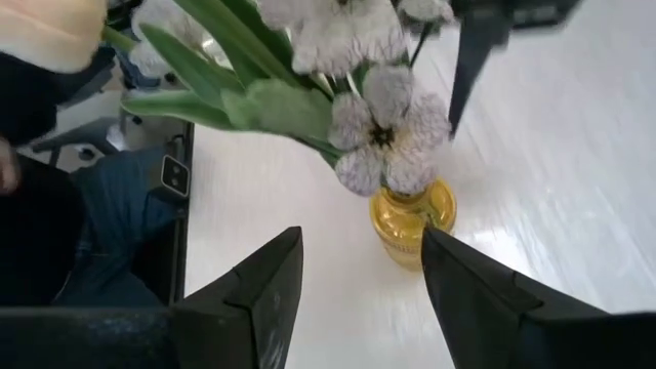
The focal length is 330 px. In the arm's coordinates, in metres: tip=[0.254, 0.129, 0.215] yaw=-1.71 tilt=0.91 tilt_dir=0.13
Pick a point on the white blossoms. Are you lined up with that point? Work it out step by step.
White blossoms: at (384, 127)
Going straight down, the gripper lands at: (425, 320)
Error right in the picture ≈ 0.013 m, after correcting for the viewing angle (in raw pixels, the point is left of the landing spot)
Error up in the picture ≈ 0.022 m
Picture right, in the arm's axes = (cos(yaw), sin(yaw)) = (cos(-1.71), sin(-1.71)) = (-0.139, -0.990)
Picture up, in the arm's axes = (-sin(yaw), cos(yaw)) = (0.990, -0.139)
Move = error right × picture right + error up × picture up = 0.013 × (-0.139, -0.990) + 0.022 × (0.990, -0.139) = (0.020, -0.016) m
Goal = tip + move = (0.254, 0.129) + (0.020, -0.016) = (0.274, 0.113) m
Length of the move = √(0.020² + (-0.016)²) = 0.026 m
Lined up (within 0.02 m)? 0.026 ≥ 0.02, so no
